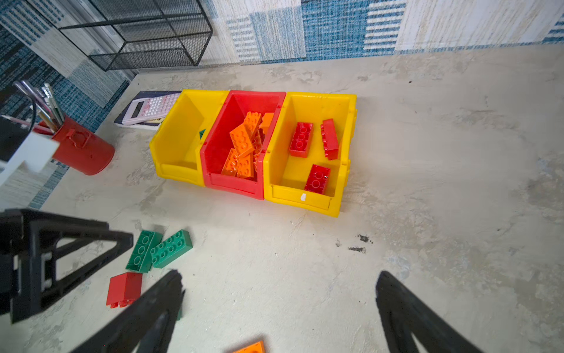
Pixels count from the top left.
If the robot was trying to centre the green brick at x=149, y=239, did its aim overshoot to the right?
Yes.
Would the green brick at x=149, y=239 survive a crop that discards everything to the left of the gripper?
No.
